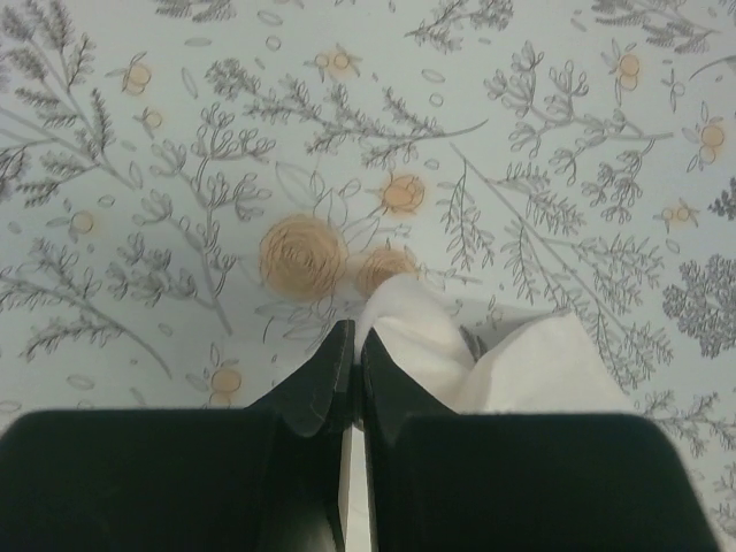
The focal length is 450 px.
Estimate the camera's range to the spot at pixel x=116, y=112. (in inches)
7.7 inches
Tell me how far into the scene the spot at pixel x=637, y=511 sits, measured from the camera. (in inches)
1.1 inches
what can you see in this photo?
a black gripper, a piece of white fabric and a surface with a pattern of grey sprigs and orange flowers.
I need to know which of the spot at pixel x=644, y=315 and the spot at pixel x=81, y=495 is farther from the camera.
the spot at pixel x=644, y=315
How far back from the lens is the cloth at x=426, y=346 in inches?
7.6 inches
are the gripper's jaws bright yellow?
no, they're black
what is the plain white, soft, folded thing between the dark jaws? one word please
fabric
